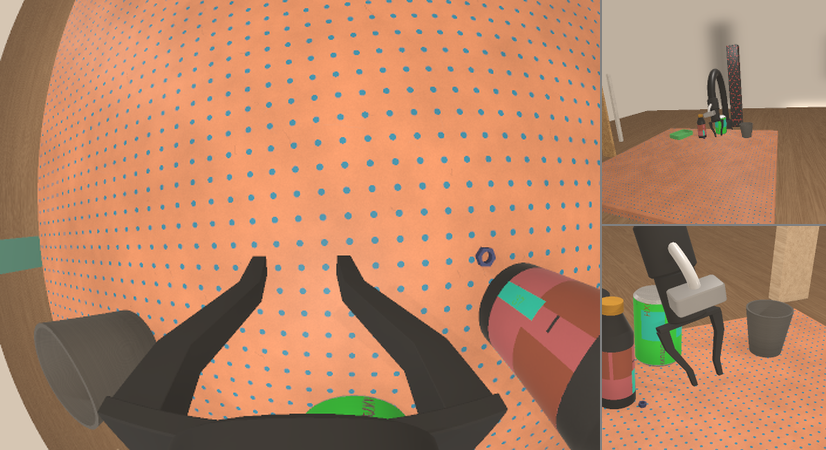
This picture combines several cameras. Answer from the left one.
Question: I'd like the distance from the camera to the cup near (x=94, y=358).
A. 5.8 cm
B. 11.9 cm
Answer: B

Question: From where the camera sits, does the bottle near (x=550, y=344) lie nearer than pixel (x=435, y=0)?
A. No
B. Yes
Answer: B

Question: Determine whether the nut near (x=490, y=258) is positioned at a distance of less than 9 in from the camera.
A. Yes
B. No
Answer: A

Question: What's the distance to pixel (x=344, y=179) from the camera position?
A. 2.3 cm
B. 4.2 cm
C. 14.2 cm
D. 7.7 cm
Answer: C

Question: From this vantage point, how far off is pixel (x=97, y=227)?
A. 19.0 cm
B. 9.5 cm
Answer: A

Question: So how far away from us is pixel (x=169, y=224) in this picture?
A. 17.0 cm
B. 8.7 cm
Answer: A

